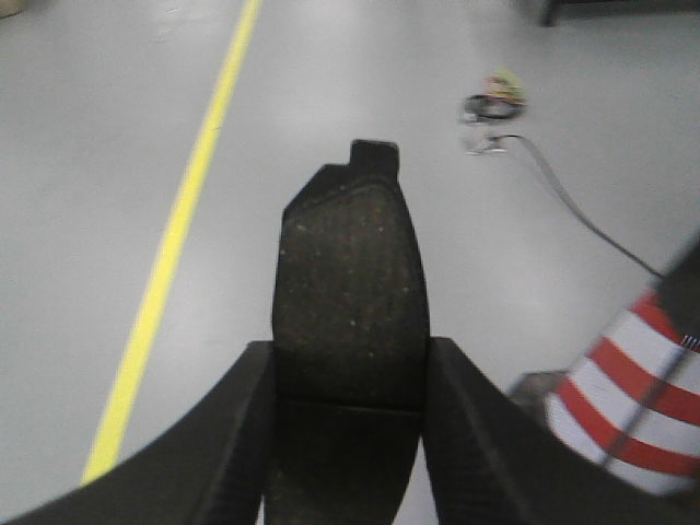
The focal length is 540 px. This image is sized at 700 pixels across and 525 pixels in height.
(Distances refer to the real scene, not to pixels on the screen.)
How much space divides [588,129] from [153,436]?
1.650 meters

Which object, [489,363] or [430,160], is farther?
[430,160]

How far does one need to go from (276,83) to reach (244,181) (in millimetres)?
632

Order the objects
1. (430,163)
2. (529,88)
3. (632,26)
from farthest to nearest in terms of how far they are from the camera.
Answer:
(632,26) > (529,88) > (430,163)

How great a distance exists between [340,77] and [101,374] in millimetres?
1478

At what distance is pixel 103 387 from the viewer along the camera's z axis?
1.251m

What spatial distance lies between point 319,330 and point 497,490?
0.049 m

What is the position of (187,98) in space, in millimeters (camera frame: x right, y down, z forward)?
(-653, -583, 2156)

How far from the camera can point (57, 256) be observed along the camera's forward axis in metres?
1.563

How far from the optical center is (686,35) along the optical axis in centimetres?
231.7

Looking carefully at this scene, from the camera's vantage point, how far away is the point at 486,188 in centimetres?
168.5

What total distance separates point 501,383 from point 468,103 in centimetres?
115.7

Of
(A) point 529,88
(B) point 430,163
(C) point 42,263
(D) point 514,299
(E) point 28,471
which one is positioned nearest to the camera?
(E) point 28,471

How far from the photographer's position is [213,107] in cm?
209.7

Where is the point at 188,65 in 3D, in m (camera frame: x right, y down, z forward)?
(-0.709, -0.786, 2.358)

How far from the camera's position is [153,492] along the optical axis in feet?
0.206

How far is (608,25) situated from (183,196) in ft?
6.544

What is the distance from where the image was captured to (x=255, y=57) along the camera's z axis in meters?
2.372

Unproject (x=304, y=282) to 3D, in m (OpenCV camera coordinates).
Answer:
(-0.010, 0.008, 0.114)

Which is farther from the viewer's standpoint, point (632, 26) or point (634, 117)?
point (632, 26)

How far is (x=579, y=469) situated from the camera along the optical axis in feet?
0.242

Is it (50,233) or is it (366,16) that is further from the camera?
(366,16)

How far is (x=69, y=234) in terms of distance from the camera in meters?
1.627
